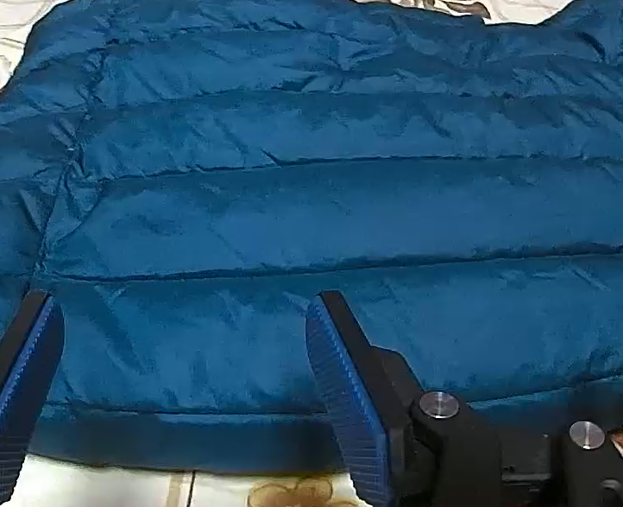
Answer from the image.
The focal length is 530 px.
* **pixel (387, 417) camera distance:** 3 in
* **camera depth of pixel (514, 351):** 7 in
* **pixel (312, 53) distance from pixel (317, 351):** 8 in
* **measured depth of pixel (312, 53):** 11 in
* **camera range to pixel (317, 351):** 5 in
